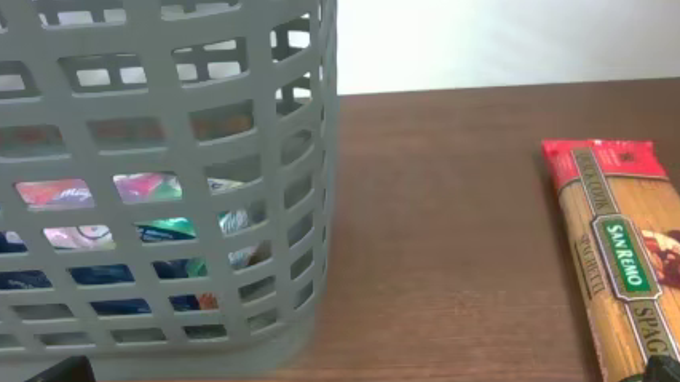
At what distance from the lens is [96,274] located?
0.241 m

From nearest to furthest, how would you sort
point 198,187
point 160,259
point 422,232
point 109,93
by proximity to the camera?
point 109,93, point 198,187, point 160,259, point 422,232

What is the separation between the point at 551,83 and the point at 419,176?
258 mm

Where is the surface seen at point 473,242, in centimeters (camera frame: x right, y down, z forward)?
(9.7, 3.7, 37.1)

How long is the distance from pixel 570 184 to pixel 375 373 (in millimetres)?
207

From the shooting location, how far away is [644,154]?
0.401 metres

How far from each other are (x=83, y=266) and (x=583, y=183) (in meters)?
0.325

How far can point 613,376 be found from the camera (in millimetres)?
248

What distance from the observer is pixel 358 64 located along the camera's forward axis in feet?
1.982

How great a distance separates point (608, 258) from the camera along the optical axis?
303mm

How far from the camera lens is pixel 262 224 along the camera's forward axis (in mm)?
229

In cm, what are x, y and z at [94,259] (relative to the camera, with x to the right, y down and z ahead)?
(-10.4, 2.9, 22.7)

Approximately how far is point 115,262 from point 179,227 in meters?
0.030

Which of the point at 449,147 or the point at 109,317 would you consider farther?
the point at 449,147

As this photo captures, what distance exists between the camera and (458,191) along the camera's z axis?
0.428m

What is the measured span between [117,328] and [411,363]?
0.507 ft

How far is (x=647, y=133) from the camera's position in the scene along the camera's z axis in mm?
484

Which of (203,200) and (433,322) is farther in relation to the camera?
(433,322)

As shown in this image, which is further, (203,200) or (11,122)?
(203,200)

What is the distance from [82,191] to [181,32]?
0.303 ft

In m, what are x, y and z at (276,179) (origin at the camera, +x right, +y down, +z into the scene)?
(-0.026, -0.005, 0.219)

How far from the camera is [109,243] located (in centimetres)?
23.0

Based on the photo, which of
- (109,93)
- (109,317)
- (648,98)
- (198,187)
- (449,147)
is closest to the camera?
(109,93)
